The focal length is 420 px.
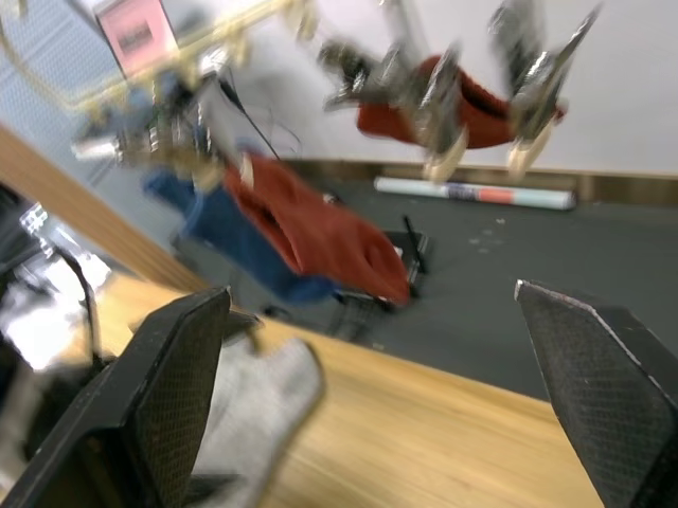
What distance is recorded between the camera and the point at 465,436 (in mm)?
284

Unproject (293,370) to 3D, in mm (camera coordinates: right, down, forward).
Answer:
(-41, 108, 372)

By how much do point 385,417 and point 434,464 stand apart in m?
0.051

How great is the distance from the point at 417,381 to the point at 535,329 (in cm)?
24.3

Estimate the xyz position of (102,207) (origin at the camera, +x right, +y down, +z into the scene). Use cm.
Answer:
(-30.5, -5.5, 52.8)

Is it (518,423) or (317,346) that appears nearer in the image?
(518,423)

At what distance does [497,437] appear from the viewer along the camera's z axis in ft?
0.902

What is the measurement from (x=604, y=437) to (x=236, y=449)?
341 mm

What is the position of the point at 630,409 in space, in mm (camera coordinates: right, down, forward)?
(47, 25, 65)

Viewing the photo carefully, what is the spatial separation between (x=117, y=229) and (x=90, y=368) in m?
0.367

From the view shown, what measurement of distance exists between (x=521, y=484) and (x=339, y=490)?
12.8 cm

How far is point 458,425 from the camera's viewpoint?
0.955 ft

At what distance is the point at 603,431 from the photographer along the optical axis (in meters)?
0.072

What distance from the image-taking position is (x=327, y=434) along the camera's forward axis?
33.5cm

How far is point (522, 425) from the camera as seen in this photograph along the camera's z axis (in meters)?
0.272

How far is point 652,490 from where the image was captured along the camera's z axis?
62 mm

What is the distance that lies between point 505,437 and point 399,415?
0.253 ft

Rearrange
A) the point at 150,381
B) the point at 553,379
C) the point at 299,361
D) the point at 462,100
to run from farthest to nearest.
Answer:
the point at 299,361 → the point at 462,100 → the point at 553,379 → the point at 150,381

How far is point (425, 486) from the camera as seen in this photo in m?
0.278

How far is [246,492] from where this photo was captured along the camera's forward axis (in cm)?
33.0

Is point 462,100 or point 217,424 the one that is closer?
point 462,100

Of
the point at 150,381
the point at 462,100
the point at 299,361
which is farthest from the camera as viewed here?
the point at 299,361

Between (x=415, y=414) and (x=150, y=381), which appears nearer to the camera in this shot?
(x=150, y=381)
